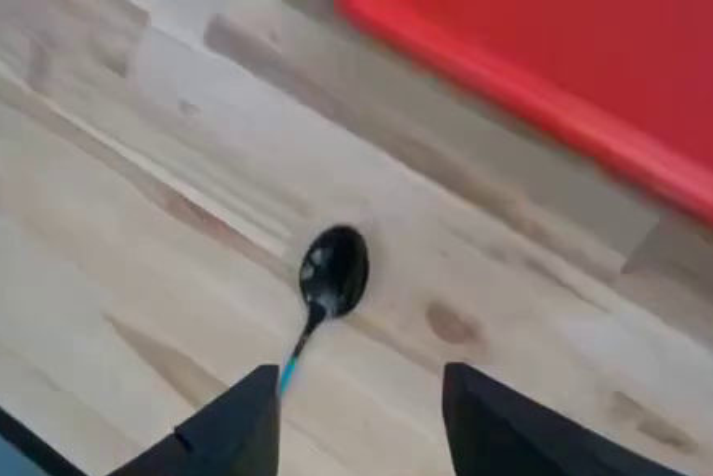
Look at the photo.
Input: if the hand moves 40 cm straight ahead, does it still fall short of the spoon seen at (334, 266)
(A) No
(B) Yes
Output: (A)
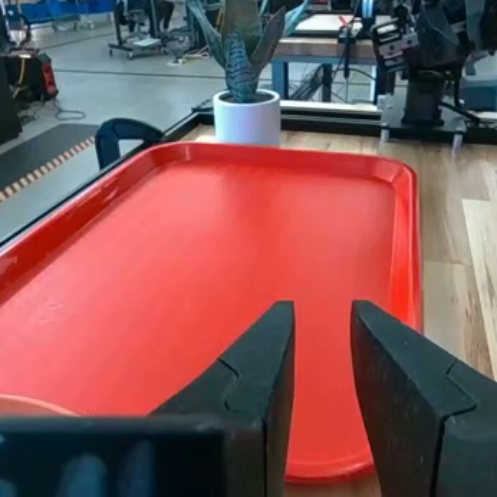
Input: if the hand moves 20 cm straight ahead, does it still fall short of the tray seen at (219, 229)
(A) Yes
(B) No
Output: (A)
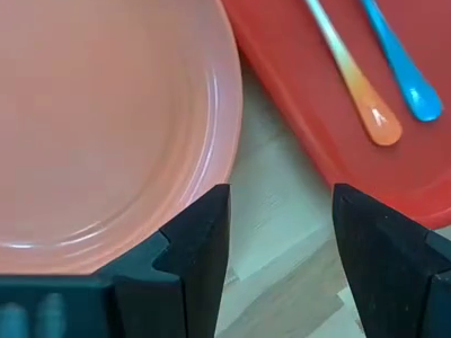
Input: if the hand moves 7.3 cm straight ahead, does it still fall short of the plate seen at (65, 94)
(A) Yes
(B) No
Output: (A)
